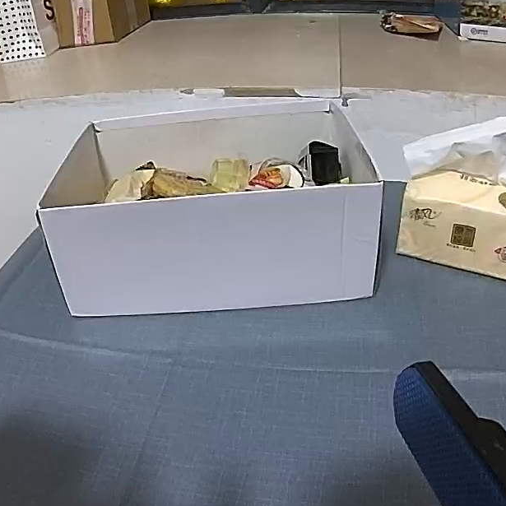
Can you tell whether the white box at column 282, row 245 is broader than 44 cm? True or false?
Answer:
false
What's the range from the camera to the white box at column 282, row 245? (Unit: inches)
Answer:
16.1 in from the camera.
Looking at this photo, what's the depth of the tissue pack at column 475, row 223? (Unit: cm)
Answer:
Estimated at 40.9 cm.
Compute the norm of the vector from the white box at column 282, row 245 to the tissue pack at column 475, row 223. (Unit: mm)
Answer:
Roughly 188 mm.
